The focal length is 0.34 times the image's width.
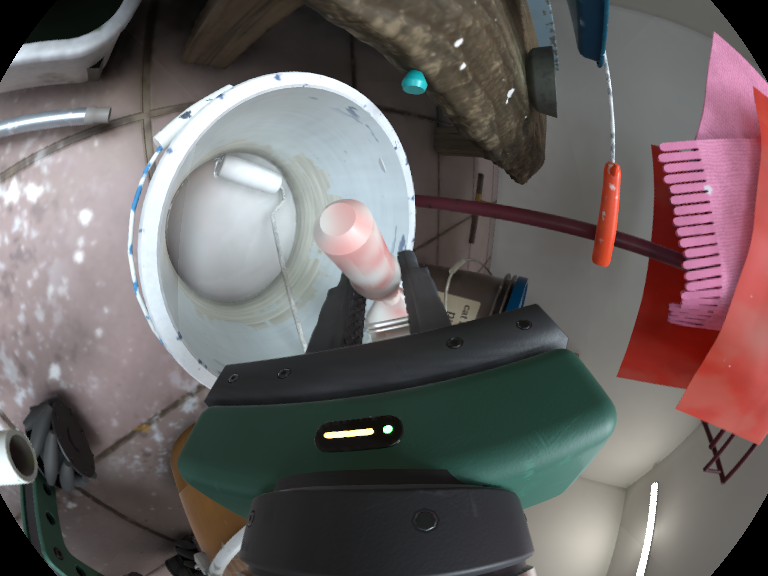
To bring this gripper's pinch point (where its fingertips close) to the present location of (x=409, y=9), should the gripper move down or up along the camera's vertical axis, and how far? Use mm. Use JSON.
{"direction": "up", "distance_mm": 176}

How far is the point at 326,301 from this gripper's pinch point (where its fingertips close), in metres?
0.061

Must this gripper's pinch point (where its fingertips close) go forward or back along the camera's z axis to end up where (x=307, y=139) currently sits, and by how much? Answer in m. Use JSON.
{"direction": "forward", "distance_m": 0.087}

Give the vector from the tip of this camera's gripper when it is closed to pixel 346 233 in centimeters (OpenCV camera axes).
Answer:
(-1.0, -0.5, -10.7)

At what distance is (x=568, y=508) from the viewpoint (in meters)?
1.651

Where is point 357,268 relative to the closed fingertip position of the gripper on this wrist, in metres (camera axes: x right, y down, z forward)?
(-0.008, 0.004, -0.089)

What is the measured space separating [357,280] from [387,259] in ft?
0.051

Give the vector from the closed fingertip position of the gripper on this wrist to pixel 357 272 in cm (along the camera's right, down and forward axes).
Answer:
(-0.9, 0.5, -8.5)

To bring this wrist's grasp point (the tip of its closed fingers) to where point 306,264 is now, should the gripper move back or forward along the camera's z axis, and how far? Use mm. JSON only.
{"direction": "forward", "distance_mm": 220}

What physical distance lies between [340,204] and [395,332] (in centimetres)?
14.8

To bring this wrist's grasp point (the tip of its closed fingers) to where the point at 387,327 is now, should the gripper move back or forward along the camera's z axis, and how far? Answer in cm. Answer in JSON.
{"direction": "forward", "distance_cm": 2.5}

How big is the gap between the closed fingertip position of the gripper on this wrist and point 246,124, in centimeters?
19.6

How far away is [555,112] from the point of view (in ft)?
0.880

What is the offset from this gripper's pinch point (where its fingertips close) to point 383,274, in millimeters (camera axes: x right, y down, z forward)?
(1, 5, -69)

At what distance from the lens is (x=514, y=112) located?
0.282 meters

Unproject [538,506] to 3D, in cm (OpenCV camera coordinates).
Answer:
(169.1, 239.2, 180.3)

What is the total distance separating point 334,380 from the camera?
0.215 ft

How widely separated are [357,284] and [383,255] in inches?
0.95

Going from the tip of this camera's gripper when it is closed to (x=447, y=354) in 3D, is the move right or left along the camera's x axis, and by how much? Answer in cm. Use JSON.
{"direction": "right", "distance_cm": 1.8}

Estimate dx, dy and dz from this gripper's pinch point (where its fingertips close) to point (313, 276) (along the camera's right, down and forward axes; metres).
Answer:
(-0.106, -0.006, 0.207)
